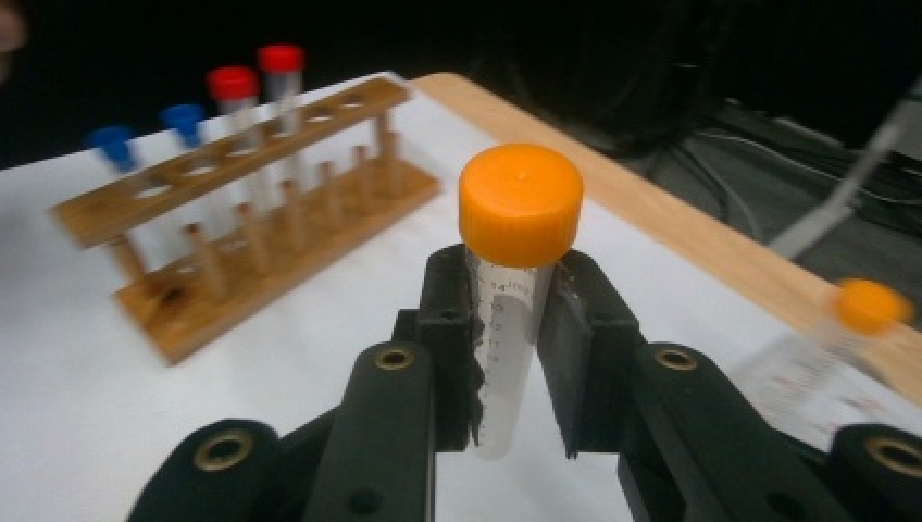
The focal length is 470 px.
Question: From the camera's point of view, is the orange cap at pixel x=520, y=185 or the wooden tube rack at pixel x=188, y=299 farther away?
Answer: the wooden tube rack

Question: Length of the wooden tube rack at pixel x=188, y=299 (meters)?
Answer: 0.224 m

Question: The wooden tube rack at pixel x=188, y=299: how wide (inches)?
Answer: 4.2 in

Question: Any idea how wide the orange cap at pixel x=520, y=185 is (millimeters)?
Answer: 17 mm

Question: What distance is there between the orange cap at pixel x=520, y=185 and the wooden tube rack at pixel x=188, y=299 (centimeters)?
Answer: 29.8 cm

